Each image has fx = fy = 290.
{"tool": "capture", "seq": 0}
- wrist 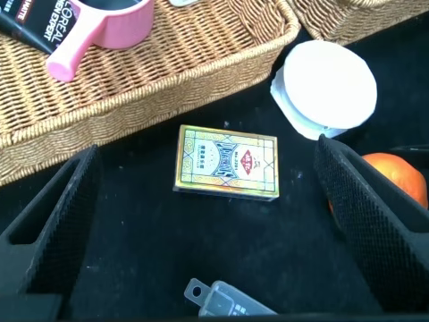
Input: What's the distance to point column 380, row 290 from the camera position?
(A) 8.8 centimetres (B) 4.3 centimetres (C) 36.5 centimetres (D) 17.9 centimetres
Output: (A) 8.8 centimetres
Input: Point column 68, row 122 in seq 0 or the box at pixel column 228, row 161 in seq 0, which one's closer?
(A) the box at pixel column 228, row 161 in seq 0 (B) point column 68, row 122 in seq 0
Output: (B) point column 68, row 122 in seq 0
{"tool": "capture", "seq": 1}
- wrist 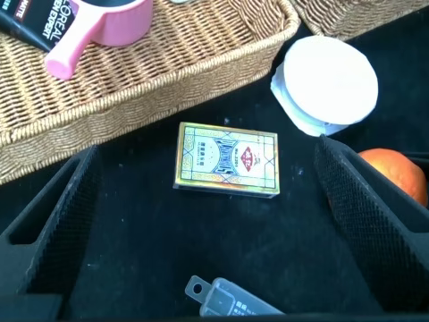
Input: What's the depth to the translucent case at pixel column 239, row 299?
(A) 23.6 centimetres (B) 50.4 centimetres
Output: (A) 23.6 centimetres
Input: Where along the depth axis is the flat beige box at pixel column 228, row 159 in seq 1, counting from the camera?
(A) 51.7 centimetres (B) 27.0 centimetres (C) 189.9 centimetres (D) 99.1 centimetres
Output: (B) 27.0 centimetres
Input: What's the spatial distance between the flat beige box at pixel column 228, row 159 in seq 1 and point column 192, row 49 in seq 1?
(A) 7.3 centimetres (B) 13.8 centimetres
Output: (B) 13.8 centimetres
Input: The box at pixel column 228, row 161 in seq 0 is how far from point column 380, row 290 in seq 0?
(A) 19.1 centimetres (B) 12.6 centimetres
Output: (A) 19.1 centimetres
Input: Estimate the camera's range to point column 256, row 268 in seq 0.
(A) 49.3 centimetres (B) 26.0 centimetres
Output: (B) 26.0 centimetres
